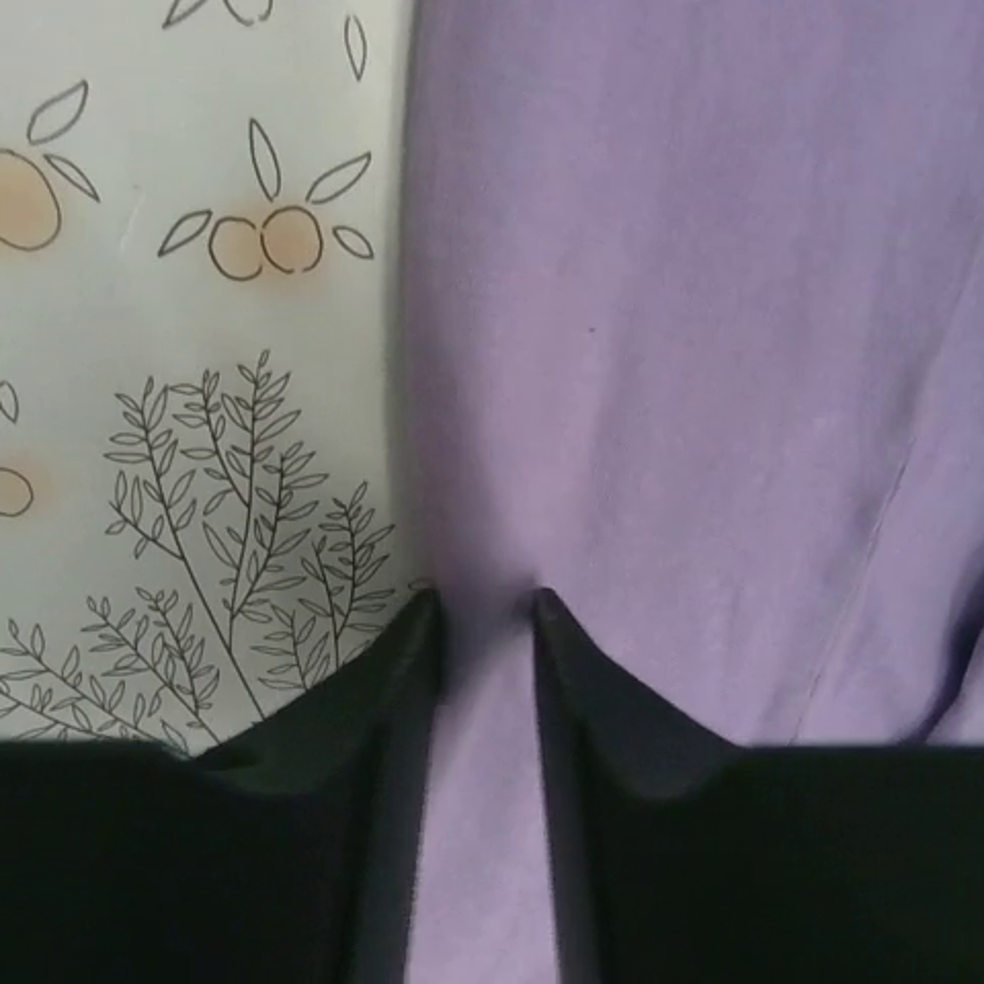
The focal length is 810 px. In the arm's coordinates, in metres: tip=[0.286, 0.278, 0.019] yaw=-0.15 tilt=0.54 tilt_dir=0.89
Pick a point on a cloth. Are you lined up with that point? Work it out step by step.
Cloth: at (747, 261)
Going straight down, the gripper lands at: (482, 604)
Error right in the picture ≈ 0.050 m
Error up in the picture ≈ 0.059 m
Picture right, in the arm's axes = (cos(yaw), sin(yaw)) = (cos(-0.15), sin(-0.15)) = (0.989, -0.149)
Picture up, in the arm's axes = (-sin(yaw), cos(yaw)) = (0.149, 0.989)
Move = error right × picture right + error up × picture up = 0.050 × (0.989, -0.149) + 0.059 × (0.149, 0.989) = (0.058, 0.051) m
Target = tip + move = (0.286, 0.278) + (0.058, 0.051) = (0.344, 0.329) m
Distance to move = √(0.058² + 0.051²) = 0.077 m
Lined up (within 0.02 m)? 0.077 ≥ 0.02, so no
